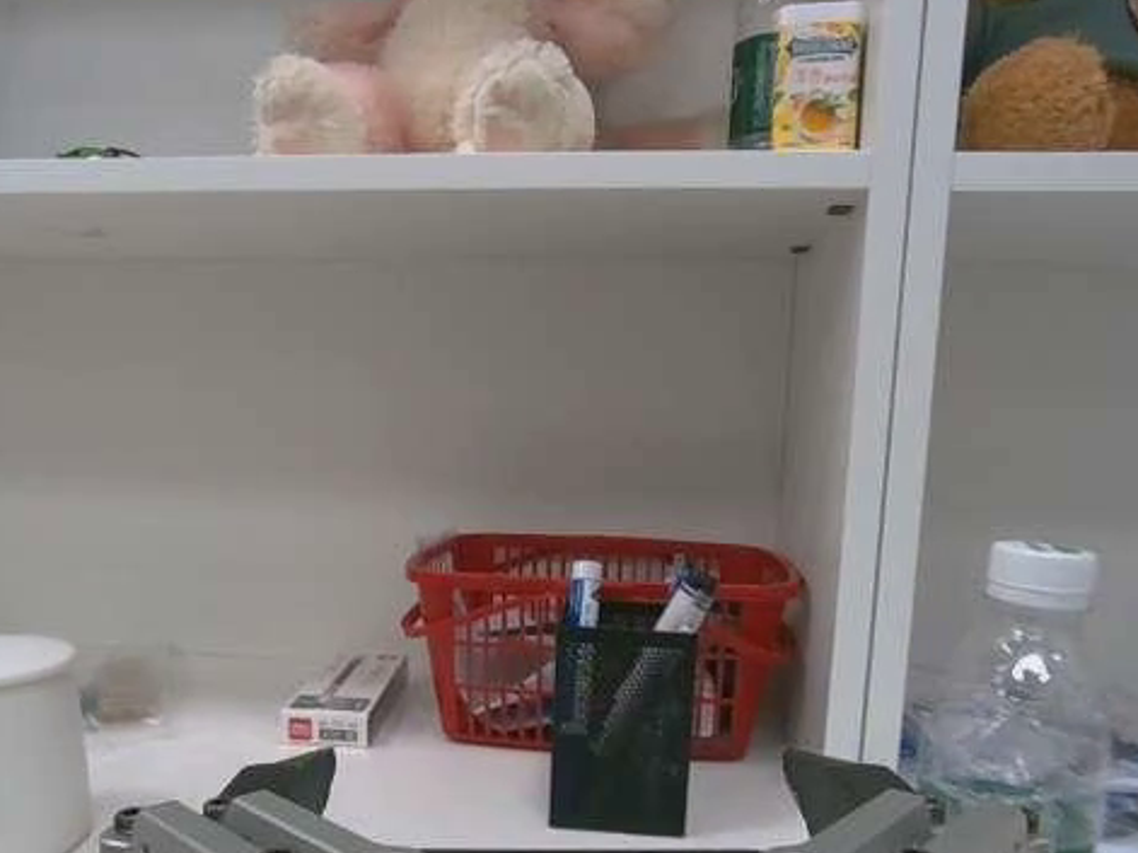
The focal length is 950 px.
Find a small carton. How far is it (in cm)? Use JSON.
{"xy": [341, 706], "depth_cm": 61.4}
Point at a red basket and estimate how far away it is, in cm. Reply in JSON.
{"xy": [486, 614], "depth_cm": 57.4}
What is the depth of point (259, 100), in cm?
52.8
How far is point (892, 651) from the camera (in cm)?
49.2
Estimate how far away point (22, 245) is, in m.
0.697
